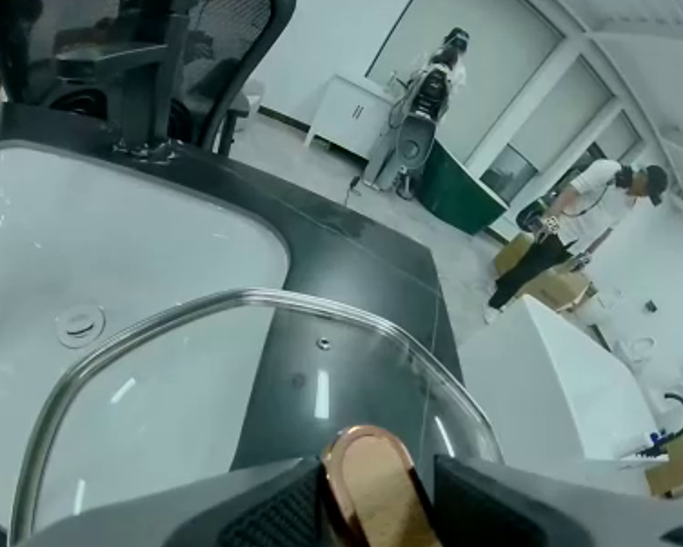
**Question:** The spot at pixel (306, 113) vs the spot at pixel (273, 477), which is nearer the lens? Tell me briefly.
**Answer:** The spot at pixel (273, 477) is closer.

**Question:** Which one is closer up, the spot at pixel (556, 102) or the spot at pixel (244, 220)? Tell me briefly.
**Answer:** Looks like the spot at pixel (244, 220).

**Question:** Determine whether the spot at pixel (469, 355) is located at a distance greater than 2 m from the camera. Answer yes or no.
**Answer:** no

**Question:** Camera distance of the spot at pixel (500, 186) in m? Tell me briefly.
**Answer:** The spot at pixel (500, 186) sits about 3.25 m away.

**Question:** How far from the camera would you say the spot at pixel (491, 168) is in m? Tell me briefly.
**Answer:** 3.12 m or so.

**Question:** Any idea how far the spot at pixel (273, 477) is from the spot at pixel (469, 355) in m? Tell me briefly.
**Answer:** It comes to 1.33 m.

